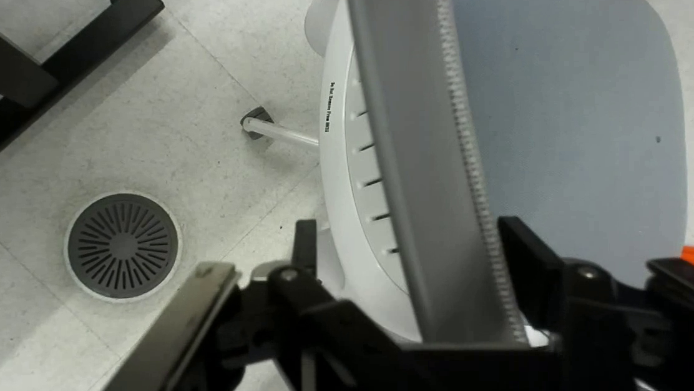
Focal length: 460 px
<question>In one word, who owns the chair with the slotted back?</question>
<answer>Unknown</answer>
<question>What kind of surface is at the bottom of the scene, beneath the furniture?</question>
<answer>A pale tiled floor</answer>
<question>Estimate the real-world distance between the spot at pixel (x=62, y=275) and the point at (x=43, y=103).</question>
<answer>36.3 centimetres</answer>
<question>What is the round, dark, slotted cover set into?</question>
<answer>The floor</answer>
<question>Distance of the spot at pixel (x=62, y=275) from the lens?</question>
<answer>96.1 centimetres</answer>
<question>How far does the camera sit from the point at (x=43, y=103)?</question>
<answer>91.1 centimetres</answer>
